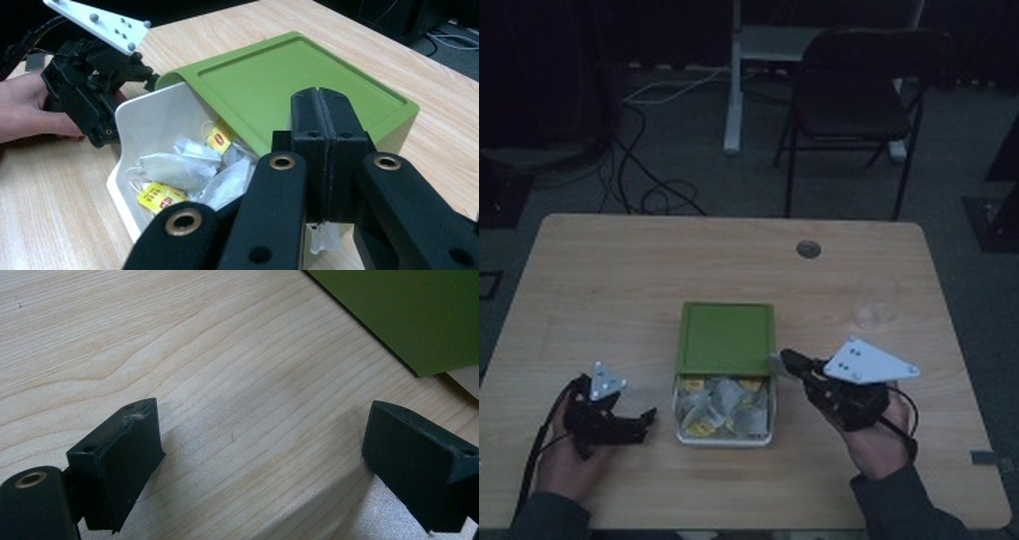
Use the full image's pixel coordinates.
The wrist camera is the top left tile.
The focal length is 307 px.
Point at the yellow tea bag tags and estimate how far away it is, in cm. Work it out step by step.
Pixel: (159, 194)
Endpoints: (141, 204), (175, 188)
Size in pixels = sqrt((175 - 141)^2 + (204 - 188)^2) = 38 px
Physical size: about 3.1 cm
Distance from the camera = focal length * physical size / size in pixels = 307 * 3.1 / 38 = 25.0 cm
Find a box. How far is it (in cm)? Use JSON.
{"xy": [140, 123], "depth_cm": 22.7}
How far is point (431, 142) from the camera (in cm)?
37.1
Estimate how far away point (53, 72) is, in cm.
27.6
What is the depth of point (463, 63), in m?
1.68
